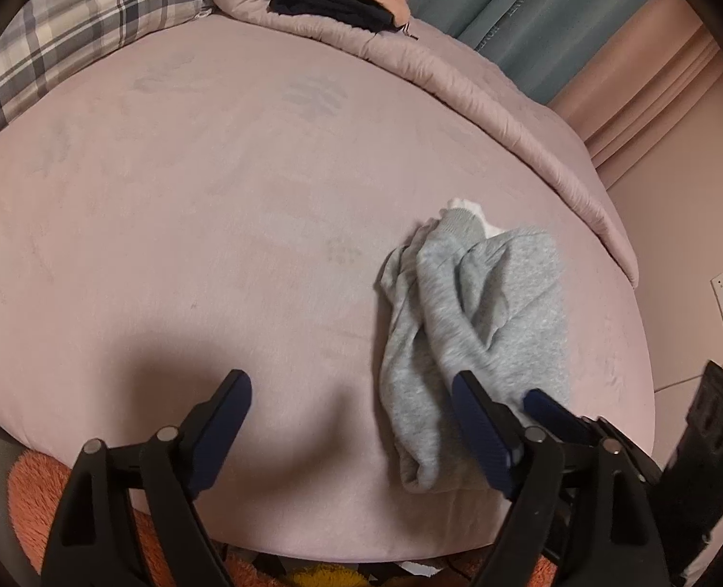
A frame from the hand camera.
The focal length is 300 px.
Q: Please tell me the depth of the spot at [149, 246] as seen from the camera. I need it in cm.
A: Close to 17cm.
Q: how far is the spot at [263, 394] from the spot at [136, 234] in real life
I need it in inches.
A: My estimate is 6in.
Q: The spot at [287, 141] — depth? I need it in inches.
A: Roughly 11in.
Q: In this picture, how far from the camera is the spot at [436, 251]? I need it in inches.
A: That's 8in.
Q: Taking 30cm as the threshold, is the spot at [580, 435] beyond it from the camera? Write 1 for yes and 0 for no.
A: 0
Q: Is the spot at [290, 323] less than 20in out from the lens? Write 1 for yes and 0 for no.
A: 1
